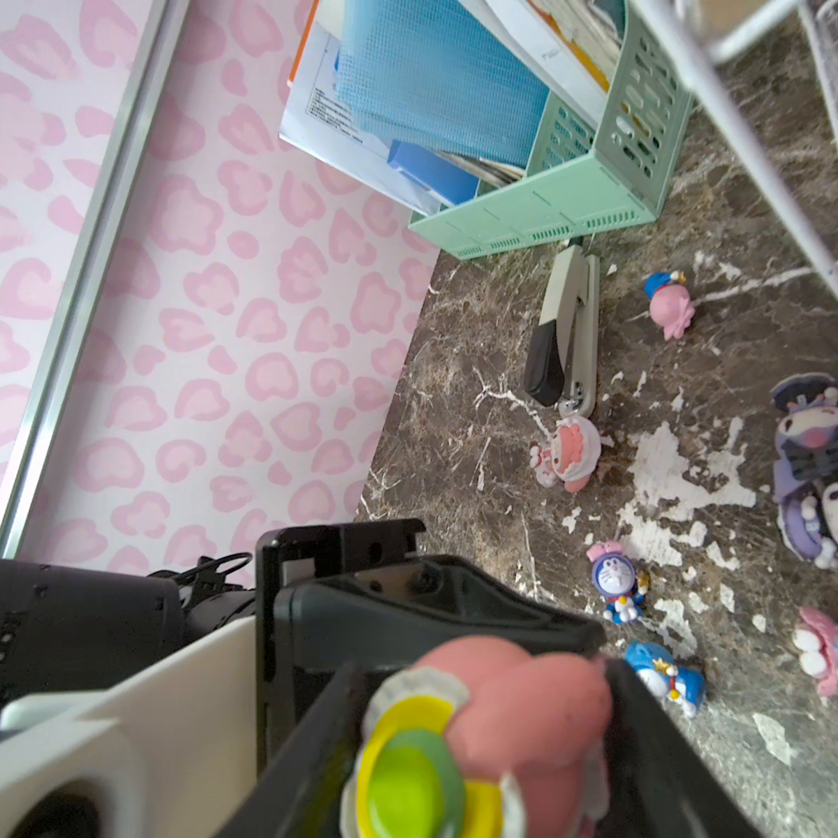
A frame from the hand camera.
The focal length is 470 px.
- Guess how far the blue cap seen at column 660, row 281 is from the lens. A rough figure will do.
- 14 inches
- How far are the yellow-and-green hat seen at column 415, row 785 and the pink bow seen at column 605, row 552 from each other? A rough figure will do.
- 11 inches
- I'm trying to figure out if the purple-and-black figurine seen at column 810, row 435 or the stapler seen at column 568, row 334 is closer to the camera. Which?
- the purple-and-black figurine
